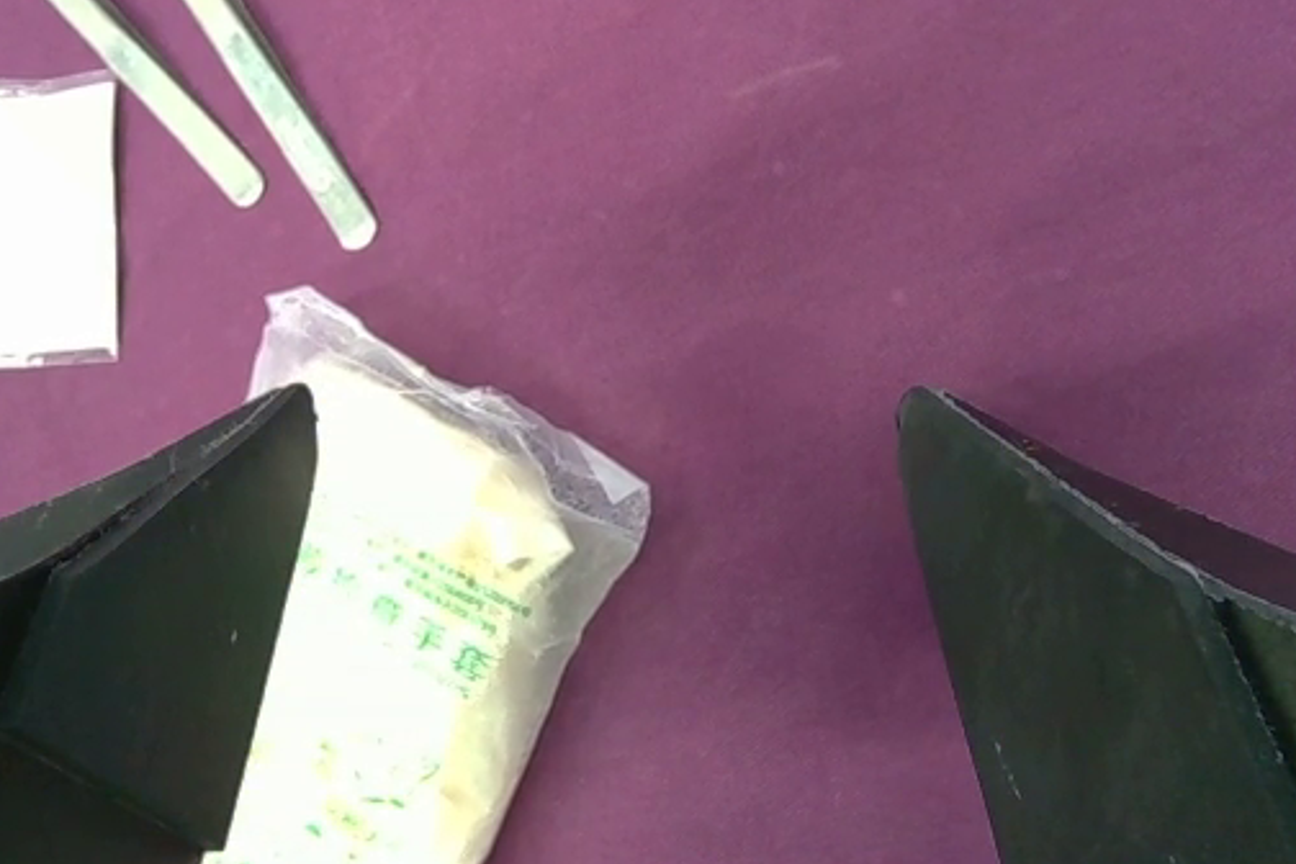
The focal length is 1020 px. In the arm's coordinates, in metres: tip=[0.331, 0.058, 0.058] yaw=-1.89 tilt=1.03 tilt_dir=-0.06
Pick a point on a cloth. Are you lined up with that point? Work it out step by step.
Cloth: pixel (790, 42)
Going straight down, the gripper lands at: (694, 408)
Offset right in the picture ≈ 0.020 m
Offset up in the picture ≈ 0.067 m
Picture right, in the arm's axes = (cos(yaw), sin(yaw)) = (cos(-1.89), sin(-1.89)) = (-0.314, -0.949)
Picture up, in the arm's axes = (-sin(yaw), cos(yaw)) = (0.949, -0.314)
Move = offset right × picture right + offset up × picture up = 0.020 × (-0.314, -0.949) + 0.067 × (0.949, -0.314) = (0.057, -0.040) m
New position = tip + move = (0.331, 0.058) + (0.057, -0.040) = (0.388, 0.018) m
Length of the move = √(0.057² + (-0.040)²) = 0.070 m
Lined up (within 0.02 m)? 0.070 ≥ 0.02, so no
